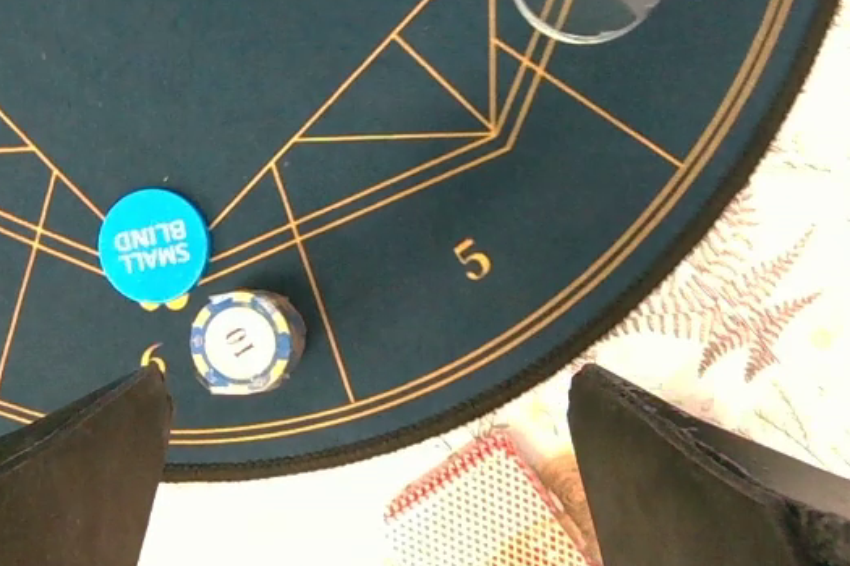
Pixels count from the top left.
Prompt: how far ahead along the gripper direction is the blue disc
Response: about 5.2 inches

Prompt: Exercise: find the lateral displacement from the fingertips to the blue disc.
Response: left 3.7 inches

